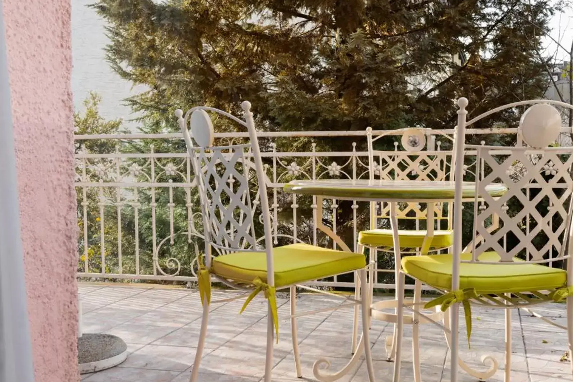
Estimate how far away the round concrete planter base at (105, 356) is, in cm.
273.2
